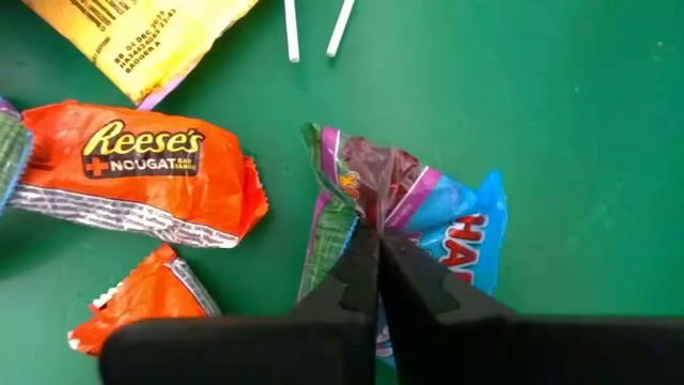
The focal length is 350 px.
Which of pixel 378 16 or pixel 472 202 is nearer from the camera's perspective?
pixel 472 202

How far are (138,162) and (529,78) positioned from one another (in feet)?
0.43

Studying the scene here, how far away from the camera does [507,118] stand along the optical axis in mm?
120

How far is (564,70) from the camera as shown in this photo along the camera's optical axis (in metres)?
0.12

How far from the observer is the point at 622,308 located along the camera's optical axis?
0.12 metres

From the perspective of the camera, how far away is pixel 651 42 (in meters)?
0.12

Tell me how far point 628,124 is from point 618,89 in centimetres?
1.3

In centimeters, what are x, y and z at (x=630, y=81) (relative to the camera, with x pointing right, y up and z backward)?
(10.3, 3.9, -12.2)

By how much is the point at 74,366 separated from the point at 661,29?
0.23 meters

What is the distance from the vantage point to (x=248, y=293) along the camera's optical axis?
11.4 cm

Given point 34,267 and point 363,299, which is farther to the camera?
point 34,267

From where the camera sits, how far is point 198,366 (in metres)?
0.04

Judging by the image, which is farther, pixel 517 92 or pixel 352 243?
pixel 517 92

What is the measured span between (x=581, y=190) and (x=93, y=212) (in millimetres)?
156

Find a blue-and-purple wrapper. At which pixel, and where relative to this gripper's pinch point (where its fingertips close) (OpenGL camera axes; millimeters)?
(428, 215), offset (15, 12, 7)

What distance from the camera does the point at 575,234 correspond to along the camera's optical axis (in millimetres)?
117

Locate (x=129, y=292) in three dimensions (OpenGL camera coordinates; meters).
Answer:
(-0.066, -0.031, -0.107)

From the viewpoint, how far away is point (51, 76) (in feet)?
0.39
